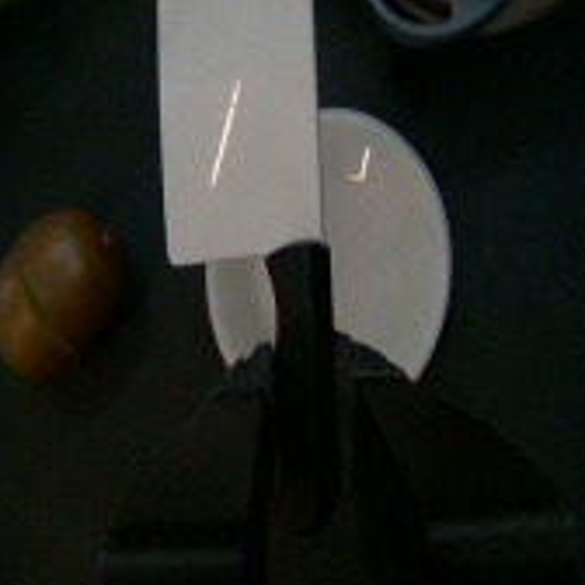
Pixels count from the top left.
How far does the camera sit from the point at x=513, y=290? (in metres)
0.229

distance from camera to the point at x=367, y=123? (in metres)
0.237

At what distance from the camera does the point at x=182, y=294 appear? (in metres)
0.256

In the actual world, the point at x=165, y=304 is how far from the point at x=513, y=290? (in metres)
0.155

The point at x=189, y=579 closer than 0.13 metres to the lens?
Yes

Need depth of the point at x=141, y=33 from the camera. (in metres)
0.279

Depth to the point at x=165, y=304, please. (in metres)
0.257

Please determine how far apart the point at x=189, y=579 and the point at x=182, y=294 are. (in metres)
0.192

